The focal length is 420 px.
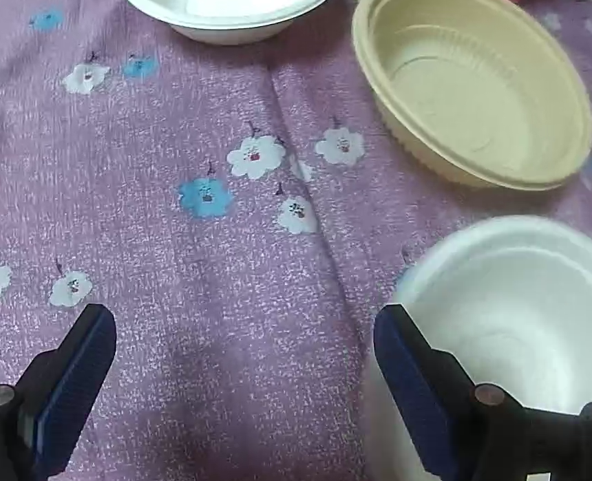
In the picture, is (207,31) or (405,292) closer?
(405,292)

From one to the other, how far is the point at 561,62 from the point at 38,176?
0.980 feet

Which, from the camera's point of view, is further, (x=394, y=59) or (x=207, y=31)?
(x=394, y=59)

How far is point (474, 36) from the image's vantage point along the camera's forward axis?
0.765ft

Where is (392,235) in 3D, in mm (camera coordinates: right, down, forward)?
(44, -2, 187)

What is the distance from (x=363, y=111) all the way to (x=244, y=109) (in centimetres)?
6.3

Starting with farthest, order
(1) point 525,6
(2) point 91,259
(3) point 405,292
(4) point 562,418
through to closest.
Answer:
(1) point 525,6 > (2) point 91,259 > (3) point 405,292 > (4) point 562,418

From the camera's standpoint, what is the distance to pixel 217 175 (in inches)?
7.34

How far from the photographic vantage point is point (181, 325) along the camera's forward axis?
158 millimetres

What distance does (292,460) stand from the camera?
0.143 m

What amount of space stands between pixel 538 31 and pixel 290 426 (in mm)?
257

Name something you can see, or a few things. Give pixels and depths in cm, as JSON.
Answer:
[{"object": "beige plastic bowl", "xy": [469, 82], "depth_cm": 24.1}, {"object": "white foam bowl", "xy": [532, 341], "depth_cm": 17.0}]

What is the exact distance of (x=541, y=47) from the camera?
211 millimetres

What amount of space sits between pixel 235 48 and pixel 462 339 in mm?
191

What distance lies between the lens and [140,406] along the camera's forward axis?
0.470ft

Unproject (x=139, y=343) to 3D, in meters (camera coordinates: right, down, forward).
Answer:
(-0.059, 0.041, 0.152)

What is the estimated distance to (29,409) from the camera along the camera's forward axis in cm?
6.6

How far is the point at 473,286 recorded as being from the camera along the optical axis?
0.517 ft
